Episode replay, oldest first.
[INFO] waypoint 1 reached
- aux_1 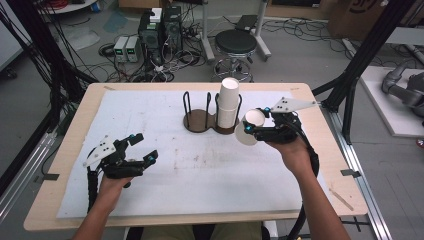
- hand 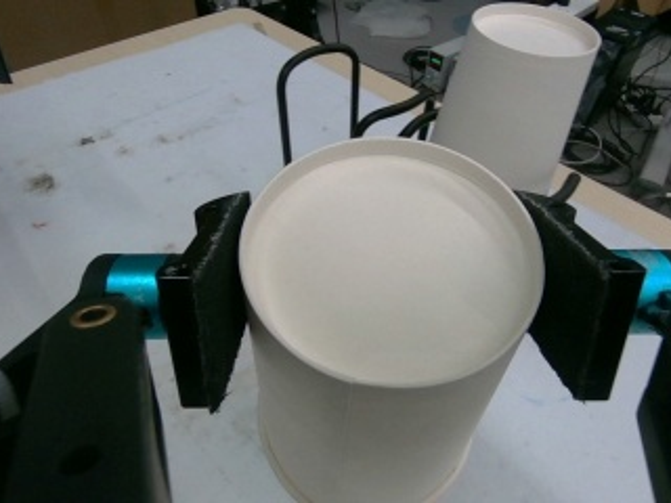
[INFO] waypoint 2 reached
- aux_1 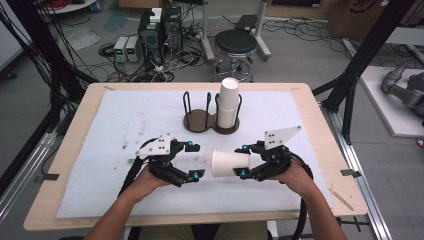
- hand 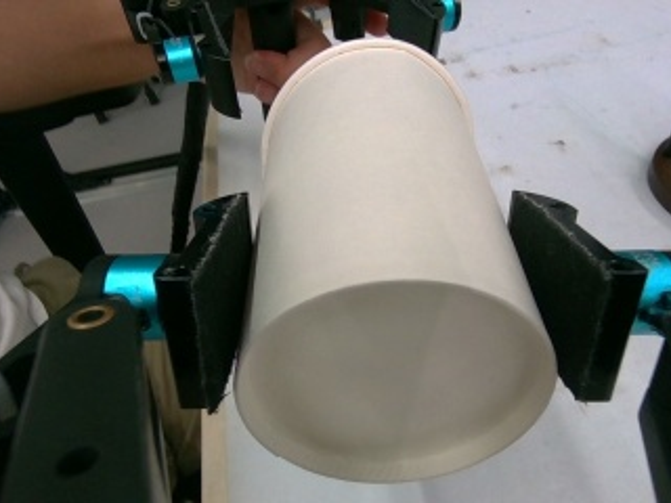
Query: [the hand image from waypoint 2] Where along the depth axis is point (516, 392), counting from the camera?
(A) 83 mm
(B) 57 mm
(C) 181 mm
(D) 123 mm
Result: A
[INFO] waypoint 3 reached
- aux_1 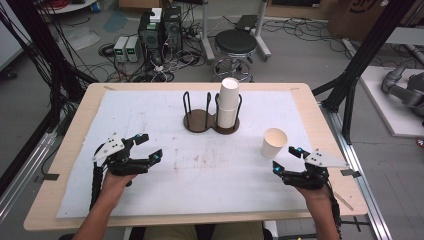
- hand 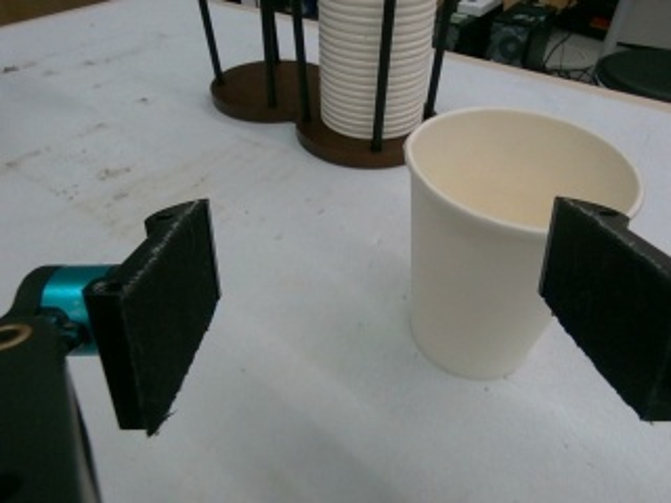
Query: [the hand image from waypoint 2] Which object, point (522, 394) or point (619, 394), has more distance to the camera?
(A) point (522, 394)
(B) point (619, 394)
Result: B
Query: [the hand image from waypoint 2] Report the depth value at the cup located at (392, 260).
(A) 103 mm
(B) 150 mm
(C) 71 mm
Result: C
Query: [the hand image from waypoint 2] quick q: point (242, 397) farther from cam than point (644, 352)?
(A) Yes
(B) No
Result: B
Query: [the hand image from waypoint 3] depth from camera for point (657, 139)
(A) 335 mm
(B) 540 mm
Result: A
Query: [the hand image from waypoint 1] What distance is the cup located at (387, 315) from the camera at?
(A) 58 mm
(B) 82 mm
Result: B
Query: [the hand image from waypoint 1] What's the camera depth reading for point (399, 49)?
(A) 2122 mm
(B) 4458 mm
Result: A
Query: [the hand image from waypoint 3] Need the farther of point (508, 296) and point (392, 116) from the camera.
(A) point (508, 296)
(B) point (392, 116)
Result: B
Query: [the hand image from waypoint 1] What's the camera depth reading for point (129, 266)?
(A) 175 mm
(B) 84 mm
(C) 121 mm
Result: B
